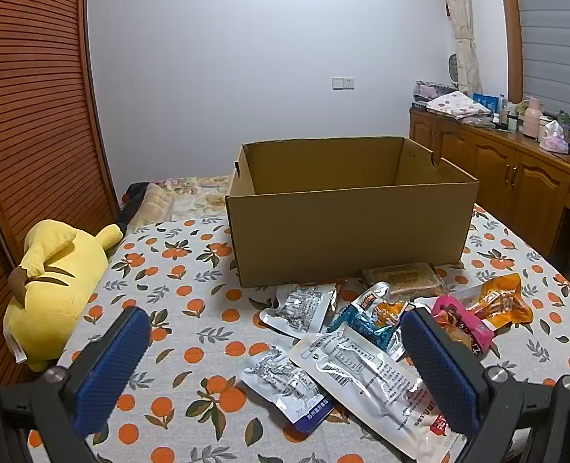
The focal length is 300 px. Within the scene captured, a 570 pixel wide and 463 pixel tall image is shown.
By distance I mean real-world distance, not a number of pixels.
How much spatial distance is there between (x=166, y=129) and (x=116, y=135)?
406 millimetres

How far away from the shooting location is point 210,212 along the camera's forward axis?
120.7 centimetres

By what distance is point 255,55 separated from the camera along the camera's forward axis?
185.0cm

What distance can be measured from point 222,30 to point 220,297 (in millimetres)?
2026

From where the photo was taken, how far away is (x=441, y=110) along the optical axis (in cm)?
169.3

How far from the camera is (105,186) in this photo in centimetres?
116.4

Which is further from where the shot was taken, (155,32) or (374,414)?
(155,32)

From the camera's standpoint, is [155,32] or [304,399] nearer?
[304,399]

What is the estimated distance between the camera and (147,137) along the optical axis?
2.002 m

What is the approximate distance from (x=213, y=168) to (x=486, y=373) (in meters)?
2.283

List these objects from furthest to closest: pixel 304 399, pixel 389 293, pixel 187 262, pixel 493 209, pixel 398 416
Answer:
pixel 493 209 → pixel 187 262 → pixel 389 293 → pixel 304 399 → pixel 398 416

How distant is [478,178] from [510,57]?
900 millimetres

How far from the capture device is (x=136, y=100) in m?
1.851

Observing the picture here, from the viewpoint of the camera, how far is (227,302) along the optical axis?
1.129 feet

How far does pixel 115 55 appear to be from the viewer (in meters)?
1.652

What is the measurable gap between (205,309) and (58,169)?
0.867m

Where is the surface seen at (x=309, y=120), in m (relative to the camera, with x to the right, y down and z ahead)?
(0.184, -0.823, 2.140)

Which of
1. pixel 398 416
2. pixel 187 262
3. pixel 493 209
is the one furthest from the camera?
pixel 493 209

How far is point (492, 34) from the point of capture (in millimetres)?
1401

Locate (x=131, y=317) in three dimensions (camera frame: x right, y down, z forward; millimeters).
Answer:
(-54, 31, 95)

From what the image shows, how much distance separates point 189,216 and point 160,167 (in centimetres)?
120.2

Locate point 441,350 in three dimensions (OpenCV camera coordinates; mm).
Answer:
(49, 37, 81)

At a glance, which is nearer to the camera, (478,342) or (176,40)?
(478,342)
